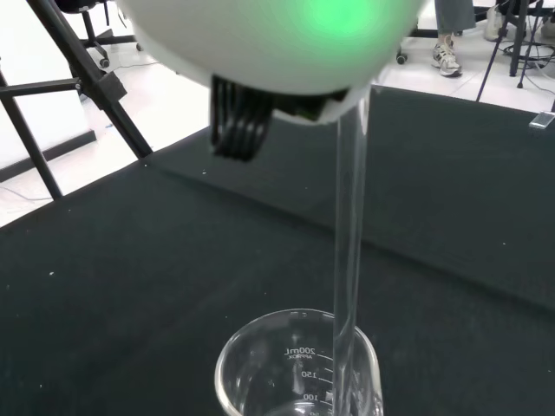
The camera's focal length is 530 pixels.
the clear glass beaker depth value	25.4 cm
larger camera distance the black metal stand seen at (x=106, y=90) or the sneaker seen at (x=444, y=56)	the sneaker
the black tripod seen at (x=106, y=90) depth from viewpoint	60.3 cm
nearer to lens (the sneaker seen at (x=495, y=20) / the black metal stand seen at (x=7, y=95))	the black metal stand
